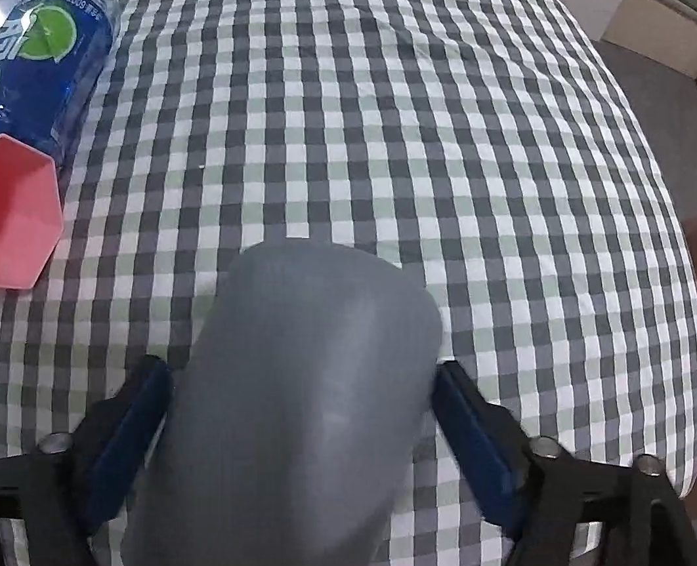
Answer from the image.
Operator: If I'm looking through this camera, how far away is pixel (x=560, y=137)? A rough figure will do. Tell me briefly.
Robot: 8 inches or so.
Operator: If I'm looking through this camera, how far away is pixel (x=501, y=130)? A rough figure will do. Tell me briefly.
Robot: 8 inches or so.
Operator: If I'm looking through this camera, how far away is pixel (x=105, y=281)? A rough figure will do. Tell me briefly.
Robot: 6 inches or so.
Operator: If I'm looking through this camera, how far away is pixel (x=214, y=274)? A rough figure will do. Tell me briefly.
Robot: 6 inches or so.
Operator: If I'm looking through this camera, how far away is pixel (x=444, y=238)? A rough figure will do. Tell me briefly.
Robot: 7 inches or so.
